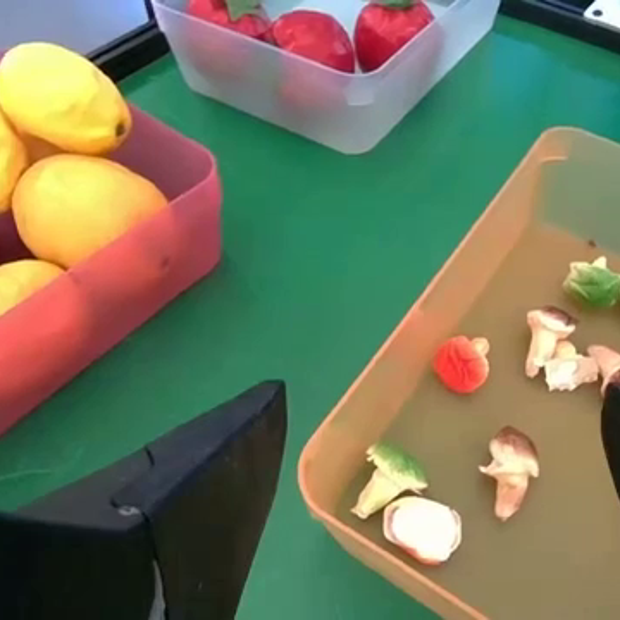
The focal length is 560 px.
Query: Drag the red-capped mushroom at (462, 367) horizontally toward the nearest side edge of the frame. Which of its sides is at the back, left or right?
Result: left
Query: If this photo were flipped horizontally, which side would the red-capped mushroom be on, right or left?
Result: left
